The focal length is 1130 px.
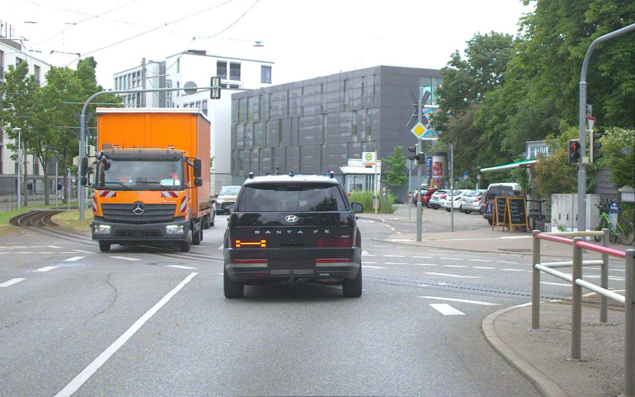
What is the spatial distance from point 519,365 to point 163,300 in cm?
750

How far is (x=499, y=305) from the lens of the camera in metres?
14.5

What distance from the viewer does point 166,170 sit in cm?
2914

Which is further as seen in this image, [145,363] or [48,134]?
[48,134]

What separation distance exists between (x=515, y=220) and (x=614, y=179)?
5.32 meters

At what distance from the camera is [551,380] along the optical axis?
818 cm

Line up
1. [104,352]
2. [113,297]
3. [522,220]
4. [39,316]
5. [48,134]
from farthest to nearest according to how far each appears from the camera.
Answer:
[48,134] → [522,220] → [113,297] → [39,316] → [104,352]

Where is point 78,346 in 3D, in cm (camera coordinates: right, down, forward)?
(-231, 147, 1104)

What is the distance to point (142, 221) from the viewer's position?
27471 millimetres

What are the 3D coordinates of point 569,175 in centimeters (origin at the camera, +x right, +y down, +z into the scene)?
(815, -60, 3643)

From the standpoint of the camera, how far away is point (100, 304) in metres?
15.3

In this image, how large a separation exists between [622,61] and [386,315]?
3026 centimetres

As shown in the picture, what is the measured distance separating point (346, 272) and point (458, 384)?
19.6 ft

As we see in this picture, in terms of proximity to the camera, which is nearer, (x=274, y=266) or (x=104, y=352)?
(x=104, y=352)

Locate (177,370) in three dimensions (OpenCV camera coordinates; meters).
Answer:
(-1.14, 1.44, 9.36)

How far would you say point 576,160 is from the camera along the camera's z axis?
119 ft

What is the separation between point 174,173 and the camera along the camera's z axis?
28452 mm

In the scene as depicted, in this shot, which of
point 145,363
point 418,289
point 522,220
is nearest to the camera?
point 145,363

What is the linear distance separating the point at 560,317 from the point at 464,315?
1.07 m

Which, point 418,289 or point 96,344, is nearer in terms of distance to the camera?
point 96,344

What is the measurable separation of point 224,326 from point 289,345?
6.16 feet

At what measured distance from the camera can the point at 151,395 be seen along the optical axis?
8.24 meters

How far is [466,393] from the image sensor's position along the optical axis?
8083mm
